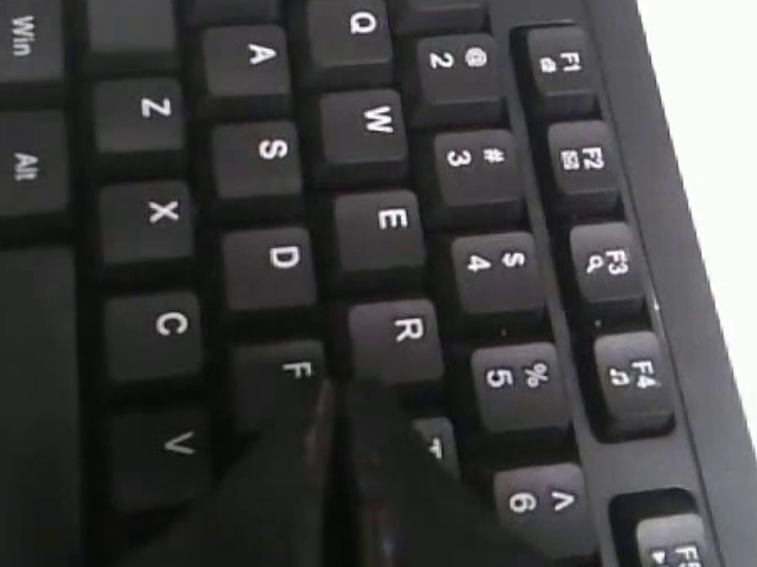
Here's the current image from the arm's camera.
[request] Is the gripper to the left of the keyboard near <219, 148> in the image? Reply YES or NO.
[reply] NO
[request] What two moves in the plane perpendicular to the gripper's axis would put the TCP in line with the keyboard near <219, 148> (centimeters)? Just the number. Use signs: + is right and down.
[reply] -2.0, -4.1
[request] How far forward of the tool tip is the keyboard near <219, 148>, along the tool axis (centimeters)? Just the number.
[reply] 3.6
